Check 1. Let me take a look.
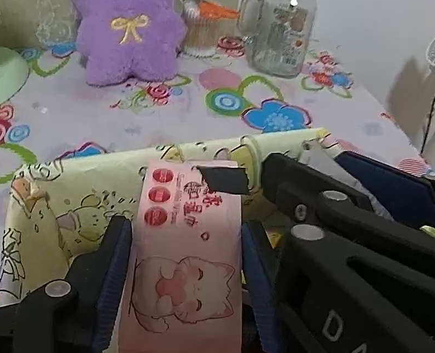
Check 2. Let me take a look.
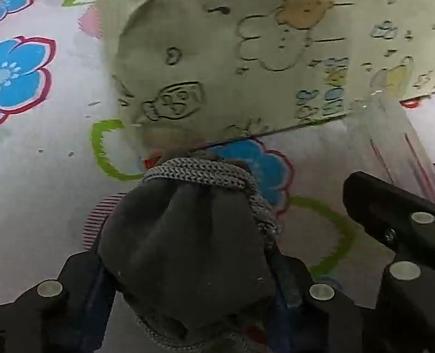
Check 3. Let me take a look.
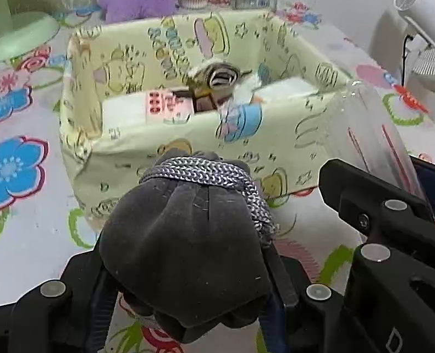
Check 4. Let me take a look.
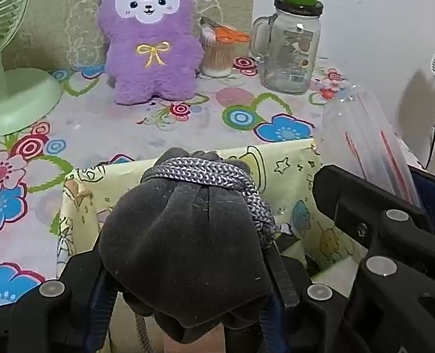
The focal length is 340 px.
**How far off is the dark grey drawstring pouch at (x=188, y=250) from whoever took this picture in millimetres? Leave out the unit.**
89

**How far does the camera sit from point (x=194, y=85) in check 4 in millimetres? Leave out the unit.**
466

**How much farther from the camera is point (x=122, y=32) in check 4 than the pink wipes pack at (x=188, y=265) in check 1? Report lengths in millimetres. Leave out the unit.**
299

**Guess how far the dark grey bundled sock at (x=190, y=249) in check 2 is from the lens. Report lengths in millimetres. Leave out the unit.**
88

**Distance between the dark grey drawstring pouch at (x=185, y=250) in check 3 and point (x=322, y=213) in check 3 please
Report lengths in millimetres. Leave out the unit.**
201

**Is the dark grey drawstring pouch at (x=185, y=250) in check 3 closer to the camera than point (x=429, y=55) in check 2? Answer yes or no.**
Yes.

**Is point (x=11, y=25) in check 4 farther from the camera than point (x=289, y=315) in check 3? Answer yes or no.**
Yes.

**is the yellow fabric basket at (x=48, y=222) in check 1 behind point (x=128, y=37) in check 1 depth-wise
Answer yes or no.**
No.

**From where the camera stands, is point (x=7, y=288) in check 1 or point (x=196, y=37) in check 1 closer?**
point (x=7, y=288) in check 1

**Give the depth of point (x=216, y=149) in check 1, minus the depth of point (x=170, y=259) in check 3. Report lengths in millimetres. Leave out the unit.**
107

